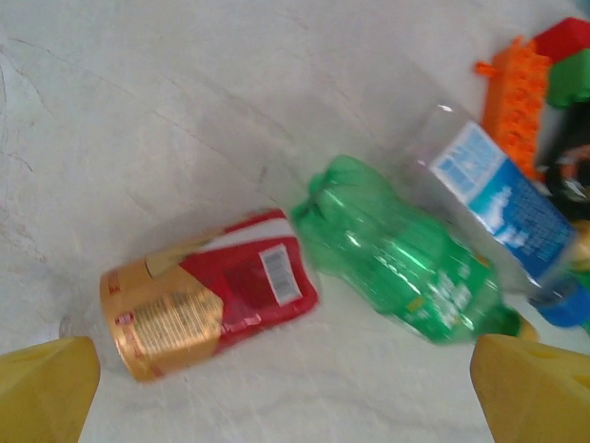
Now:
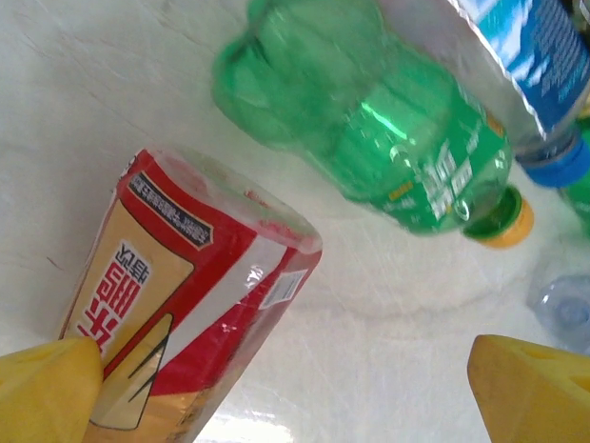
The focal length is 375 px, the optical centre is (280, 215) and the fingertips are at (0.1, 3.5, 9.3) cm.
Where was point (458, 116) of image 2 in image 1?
[448, 252]
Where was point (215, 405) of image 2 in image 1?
out of view
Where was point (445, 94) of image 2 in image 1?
[439, 239]
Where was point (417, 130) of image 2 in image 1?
[422, 260]
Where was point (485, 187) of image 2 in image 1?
[487, 307]
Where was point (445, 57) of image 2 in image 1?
[451, 217]
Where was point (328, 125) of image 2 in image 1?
[361, 257]
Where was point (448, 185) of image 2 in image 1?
[451, 300]
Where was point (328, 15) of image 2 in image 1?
[360, 193]
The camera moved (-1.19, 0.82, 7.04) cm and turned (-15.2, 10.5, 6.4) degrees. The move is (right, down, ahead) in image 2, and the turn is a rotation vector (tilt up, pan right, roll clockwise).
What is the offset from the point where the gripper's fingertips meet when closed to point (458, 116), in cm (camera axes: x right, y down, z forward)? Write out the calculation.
In image 1: (448, 252)
Lens distortion: small
With the camera's turn undone = (448, 252) rotated by (15.2, -10.5, -6.4) degrees = (370, 138)
Parallax in x = 370 - 458 = -88 px
Pixels from centre = 370 - 280 = 90 px
Depth = (focal length · move right - pixels from centre · move ahead) / parallax = (375 · (-1.19) - 90 · 7.04) / (-88) = (-446.25 - 633.6) / (-88) = -1079.85 / (-88) = 12.3 cm
Right of the camera = (x - centre x) · depth / focal length = (458 - 280) · 12.3 / 375 = 5.8 cm
Down from the camera = (y - centre y) · depth / focal length = (116 - 215) · 12.3 / 375 = -3.2 cm
From the fingertips = (right, down, depth) - fingertips = (5.8, -3.2, 12.3) - (0.1, 3.5, 9.3) = (5.7, -6.7, 3.0) cm
Between the fingers? no
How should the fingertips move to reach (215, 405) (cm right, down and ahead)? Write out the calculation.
In image 1: out of view, so can't triangulate
Depth ≈ 9.5 cm
Right of the camera = (x - centre x) · depth / focal length = (215 - 280) · 9.5 / 375 = -1.6 cm
Down from the camera = (y - centre y) · depth / focal length = (405 - 215) · 9.5 / 375 = 4.8 cm
From the fingertips = (right, down, depth) - fingertips = (-1.6, 4.8, 9.5) - (0.1, 3.5, 9.3) = (-1.7, 1.3, 0.2) cm
Between the fingers? maybe
